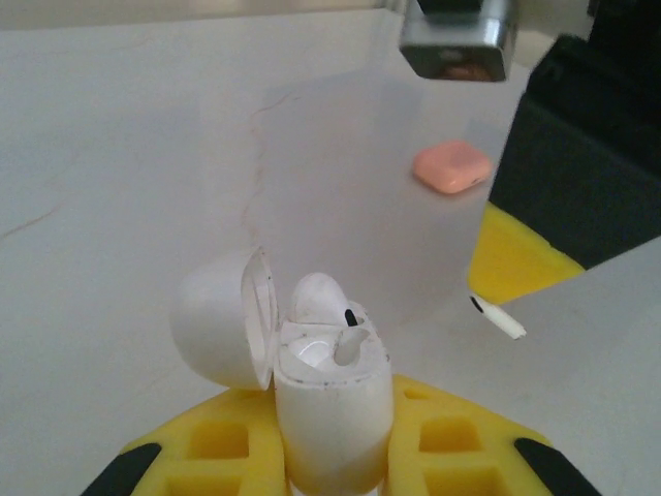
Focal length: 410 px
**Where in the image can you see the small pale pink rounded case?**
[453, 166]

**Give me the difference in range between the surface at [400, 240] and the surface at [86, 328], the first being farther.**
roughly 3.1 inches

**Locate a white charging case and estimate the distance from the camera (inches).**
[333, 414], 2.4 inches

